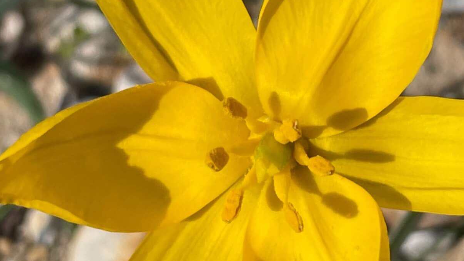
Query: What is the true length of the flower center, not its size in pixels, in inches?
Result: Approx. 0.9 inches.
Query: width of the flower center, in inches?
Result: Approx. 0.6 inches.
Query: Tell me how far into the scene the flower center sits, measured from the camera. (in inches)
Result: Approx. 7.0 inches.
